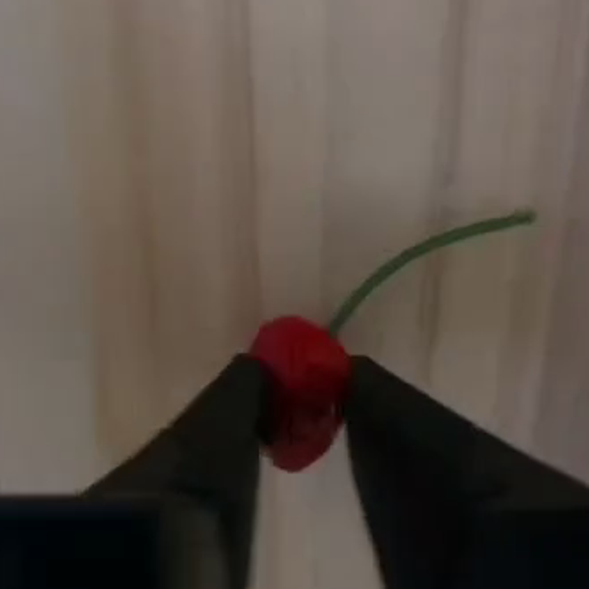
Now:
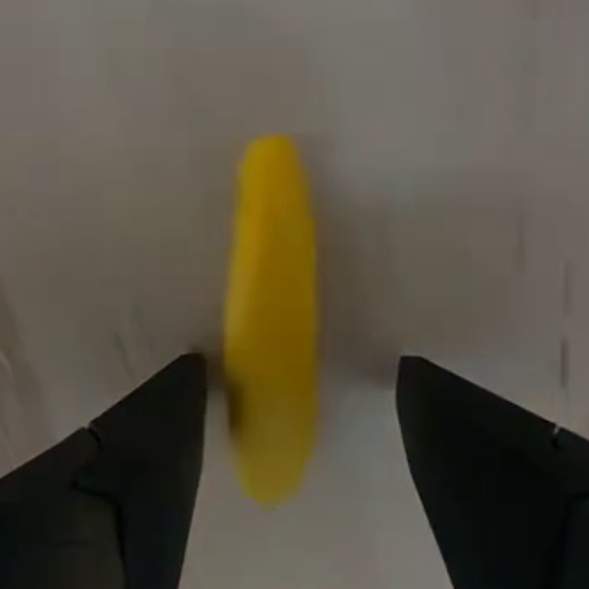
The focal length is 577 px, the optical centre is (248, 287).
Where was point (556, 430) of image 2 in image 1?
on the gripper
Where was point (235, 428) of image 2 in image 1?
moved
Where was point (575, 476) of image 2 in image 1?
on the gripper
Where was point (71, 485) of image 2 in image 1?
on the gripper
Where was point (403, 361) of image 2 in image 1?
on the gripper
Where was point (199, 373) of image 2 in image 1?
on the gripper
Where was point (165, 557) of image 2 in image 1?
on the gripper
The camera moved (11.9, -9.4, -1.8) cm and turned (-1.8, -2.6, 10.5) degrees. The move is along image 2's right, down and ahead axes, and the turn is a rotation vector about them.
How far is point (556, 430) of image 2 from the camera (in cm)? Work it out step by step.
Same point in image 1: it moves with the camera, so can't triangulate
Depth by eye ≈ 7.5 cm
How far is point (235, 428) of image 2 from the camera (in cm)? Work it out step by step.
Same point in image 1: it moved, so can't triangulate
Depth by eye ≈ 10.5 cm
